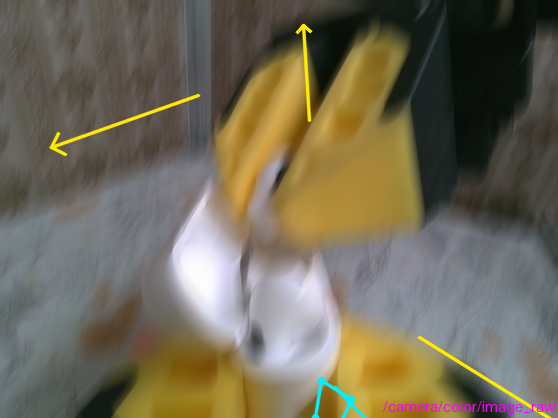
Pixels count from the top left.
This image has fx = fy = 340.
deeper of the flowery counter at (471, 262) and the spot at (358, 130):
The flowery counter at (471, 262).
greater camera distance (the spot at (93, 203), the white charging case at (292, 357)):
The spot at (93, 203).
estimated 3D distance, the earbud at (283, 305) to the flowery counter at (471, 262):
19 in.
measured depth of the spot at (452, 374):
2 in.
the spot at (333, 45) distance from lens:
5 in.
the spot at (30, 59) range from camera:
19 in.
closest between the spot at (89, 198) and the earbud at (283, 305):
The earbud at (283, 305).
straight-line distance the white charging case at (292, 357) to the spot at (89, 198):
23 in.
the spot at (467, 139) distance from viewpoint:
5 in.
